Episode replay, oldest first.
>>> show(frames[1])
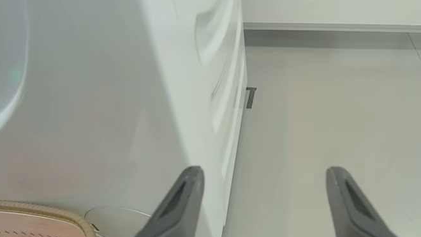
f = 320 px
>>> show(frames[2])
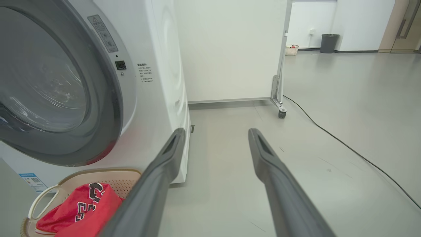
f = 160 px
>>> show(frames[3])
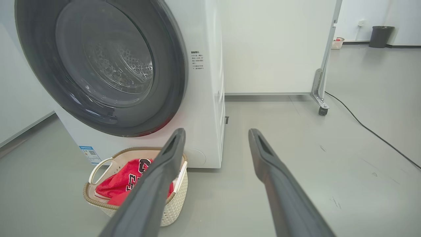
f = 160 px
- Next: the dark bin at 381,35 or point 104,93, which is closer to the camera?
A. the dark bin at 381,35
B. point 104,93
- B
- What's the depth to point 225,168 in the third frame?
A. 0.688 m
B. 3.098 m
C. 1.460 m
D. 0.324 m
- A
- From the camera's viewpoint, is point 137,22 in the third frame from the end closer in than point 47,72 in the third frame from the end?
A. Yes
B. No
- A
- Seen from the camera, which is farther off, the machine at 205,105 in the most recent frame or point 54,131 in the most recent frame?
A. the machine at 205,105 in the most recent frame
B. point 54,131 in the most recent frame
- B
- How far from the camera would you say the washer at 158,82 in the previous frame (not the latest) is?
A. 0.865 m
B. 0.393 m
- B
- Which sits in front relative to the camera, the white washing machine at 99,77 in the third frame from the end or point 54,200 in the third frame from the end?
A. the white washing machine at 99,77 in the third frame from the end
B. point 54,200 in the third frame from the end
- A
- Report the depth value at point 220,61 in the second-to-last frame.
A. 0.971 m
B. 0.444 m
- A
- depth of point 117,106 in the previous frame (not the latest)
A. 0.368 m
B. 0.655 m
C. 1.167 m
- A
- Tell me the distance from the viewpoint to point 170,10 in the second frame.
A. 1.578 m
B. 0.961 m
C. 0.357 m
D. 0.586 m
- D
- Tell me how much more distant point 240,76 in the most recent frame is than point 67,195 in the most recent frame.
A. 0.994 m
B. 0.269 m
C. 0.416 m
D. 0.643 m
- C
